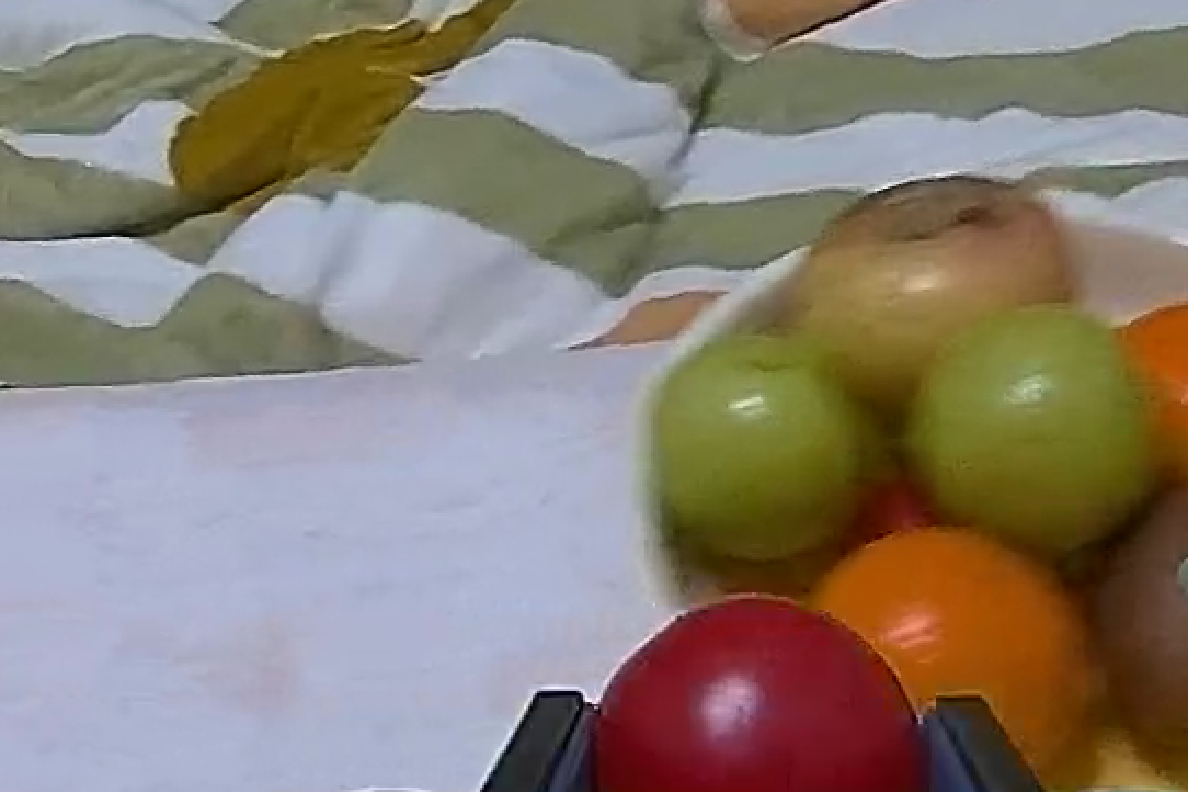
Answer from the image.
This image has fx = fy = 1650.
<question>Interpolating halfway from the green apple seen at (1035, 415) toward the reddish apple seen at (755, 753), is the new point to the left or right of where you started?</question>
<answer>left</answer>
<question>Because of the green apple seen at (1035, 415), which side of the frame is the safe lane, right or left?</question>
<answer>left</answer>
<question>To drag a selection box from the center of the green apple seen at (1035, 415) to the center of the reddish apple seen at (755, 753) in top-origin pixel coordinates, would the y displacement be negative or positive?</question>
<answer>positive</answer>
